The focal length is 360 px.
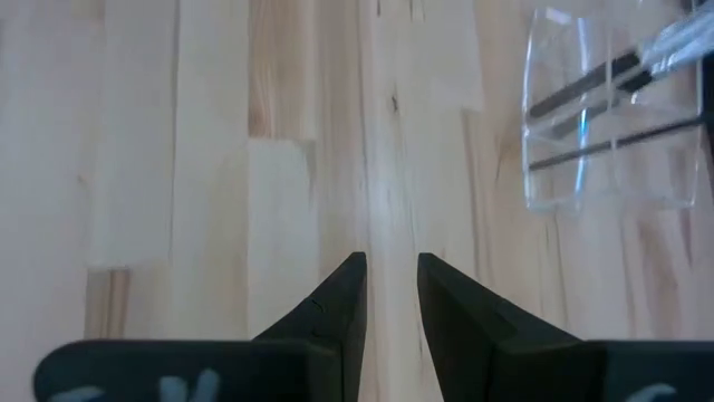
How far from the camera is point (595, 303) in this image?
0.27 metres

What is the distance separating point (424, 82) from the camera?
268mm

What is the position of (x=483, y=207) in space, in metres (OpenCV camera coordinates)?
(0.092, 0.003, 0.263)

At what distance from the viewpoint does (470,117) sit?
0.891 ft

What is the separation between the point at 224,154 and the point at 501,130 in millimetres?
201

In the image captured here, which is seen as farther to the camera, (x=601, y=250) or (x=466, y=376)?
(x=601, y=250)

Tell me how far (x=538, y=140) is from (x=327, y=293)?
0.861ft

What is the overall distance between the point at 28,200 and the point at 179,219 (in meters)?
0.08

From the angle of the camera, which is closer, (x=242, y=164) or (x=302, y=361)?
(x=302, y=361)

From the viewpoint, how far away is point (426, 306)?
0.10 meters

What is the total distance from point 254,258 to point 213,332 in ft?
0.16

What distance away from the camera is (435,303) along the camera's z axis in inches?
3.43

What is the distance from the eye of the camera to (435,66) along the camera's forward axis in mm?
272

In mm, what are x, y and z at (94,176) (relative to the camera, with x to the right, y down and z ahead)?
(-153, -15, 209)

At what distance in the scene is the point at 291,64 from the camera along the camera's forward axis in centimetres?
24.7

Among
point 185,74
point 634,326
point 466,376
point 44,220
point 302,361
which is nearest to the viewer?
point 302,361

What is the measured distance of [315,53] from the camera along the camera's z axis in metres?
0.25
